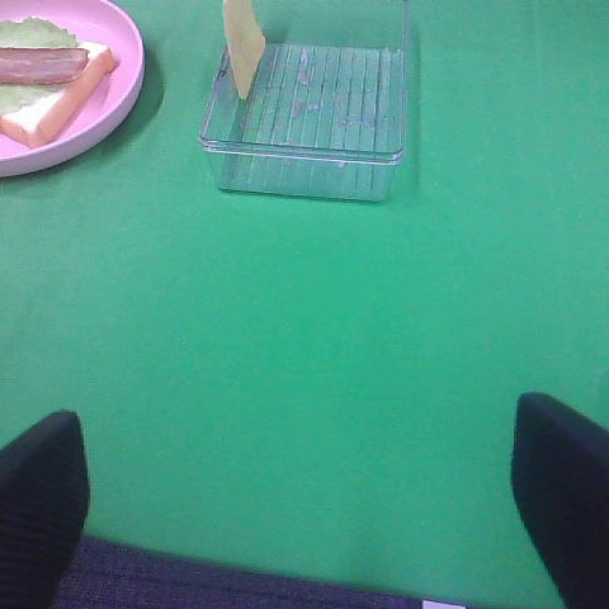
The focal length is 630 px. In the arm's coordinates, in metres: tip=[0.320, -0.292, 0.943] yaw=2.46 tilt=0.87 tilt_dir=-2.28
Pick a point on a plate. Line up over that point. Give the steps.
Plate: at (127, 76)
Spot straight below the gripper: (265, 560)
Offset right in the image ≈ -0.112 m
Offset up in the image ≈ 0.349 m
Image right, in the arm's axes = (cos(yaw), sin(yaw)) = (cos(2.46), sin(2.46)) = (-0.777, 0.630)
Image up, in the arm's axes = (-sin(yaw), cos(yaw)) = (-0.630, -0.777)
Move = offset right · image right + offset up · image up = -0.112 · (-0.777, 0.630) + 0.349 · (-0.630, -0.777) = (-0.133, -0.342) m
New position = tip + move = (0.320, -0.292) + (-0.133, -0.342) = (0.187, -0.634) m
Length of the move = √((-0.133)² + (-0.342)²) = 0.367 m
Lined up to begin with (within 0.02 m)? 0.367 ≥ 0.02, so no
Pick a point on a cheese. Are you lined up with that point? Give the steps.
Cheese: at (242, 43)
Spot straight below the gripper: (265, 560)
Offset right in the image ≈ -0.022 m
Offset up in the image ≈ 0.364 m
Image right, in the arm's axes = (cos(yaw), sin(yaw)) = (cos(2.46), sin(2.46)) = (-0.777, 0.630)
Image up, in the arm's axes = (-sin(yaw), cos(yaw)) = (-0.630, -0.777)
Move = offset right · image right + offset up · image up = -0.022 · (-0.777, 0.630) + 0.364 · (-0.630, -0.777) = (-0.212, -0.297) m
New position = tip + move = (0.320, -0.292) + (-0.212, -0.297) = (0.108, -0.589) m
Length of the move = √((-0.212)² + (-0.297)²) = 0.365 m
Lined up (within 0.02 m)? 0.365 ≥ 0.02, so no
